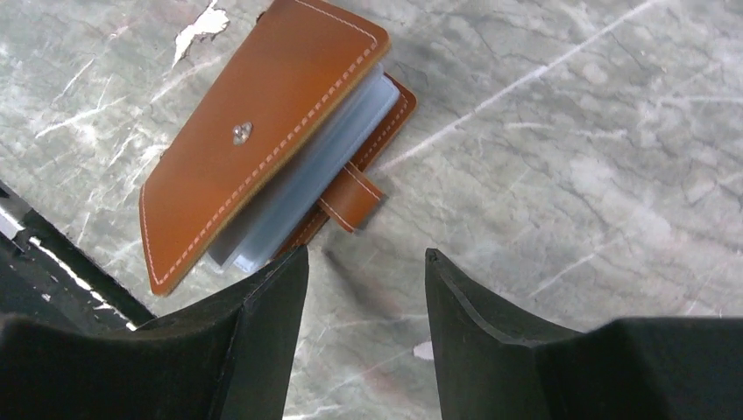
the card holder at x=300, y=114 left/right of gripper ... Left.
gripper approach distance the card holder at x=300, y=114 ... 1cm.
